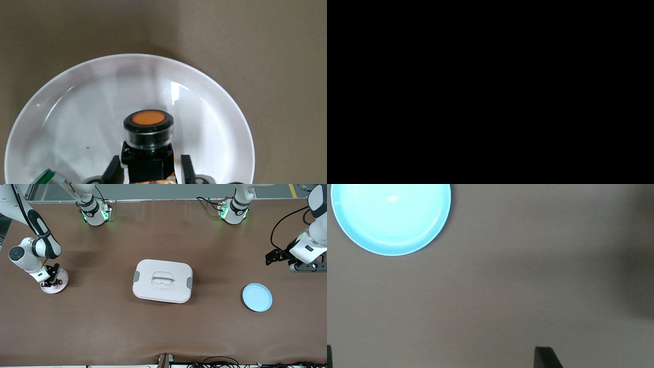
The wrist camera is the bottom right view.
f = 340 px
### Seen from my wrist camera, is the light blue plate located at (391, 195) above or below my line, and how far?
Up 9.4 cm

### Suppose you drive the end effector forward by 23 cm. Would you still come up short of the light blue plate located at (391, 195)? Return a boolean.
True

### What lateral offset separates the light blue plate located at (391, 195) from the gripper's fingertips?
Left 8.9 cm

